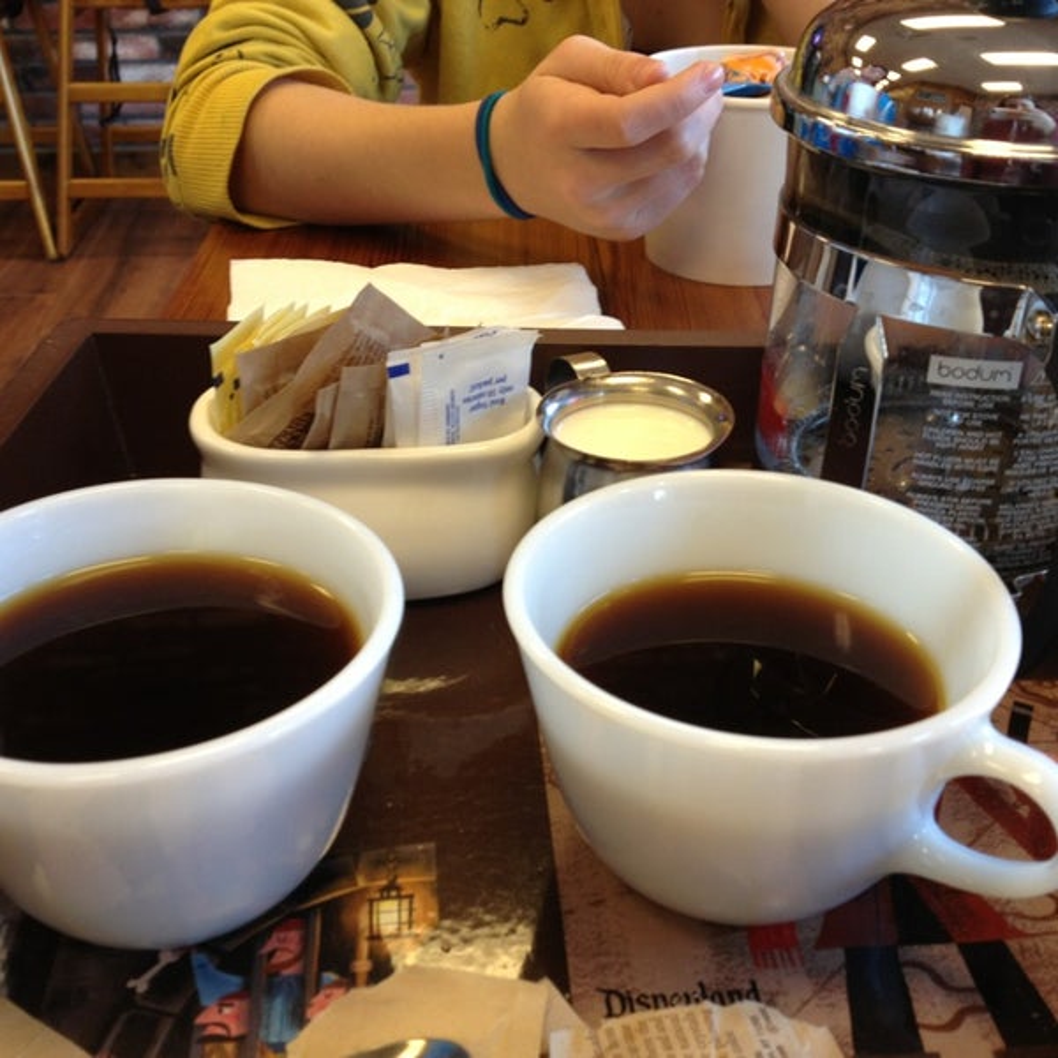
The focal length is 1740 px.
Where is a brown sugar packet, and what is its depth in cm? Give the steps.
Pixel: (327, 369)
Edges: (242, 443), (402, 309)
Size in pixels = sqrt((402 - 242)**2 + (443 - 309)**2) = 209 px
Actual size ~ 6.1 cm
Distance = focal length * actual size / size in pixels = 1740 * 6.1 / 209 = 50.8 cm
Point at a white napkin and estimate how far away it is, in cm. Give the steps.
Pixel: (425, 290)
Edges: (231, 283), (619, 321)
Size in pixels = sqrt((619 - 231)**2 + (321 - 283)**2) = 390 px
Actual size ~ 15.2 cm
Distance = focal length * actual size / size in pixels = 1740 * 15.2 / 390 = 67.8 cm
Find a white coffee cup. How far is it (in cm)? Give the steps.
Pixel: (727, 191)
Edges: (718, 283), (741, 44)
Size in pixels = sqrt((741 - 718)**2 + (283 - 44)**2) = 240 px
Actual size ~ 9.4 cm
Distance = focal length * actual size / size in pixels = 1740 * 9.4 / 240 = 68.2 cm
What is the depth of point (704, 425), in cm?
52.1
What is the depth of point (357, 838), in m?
0.458
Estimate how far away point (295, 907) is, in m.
0.444
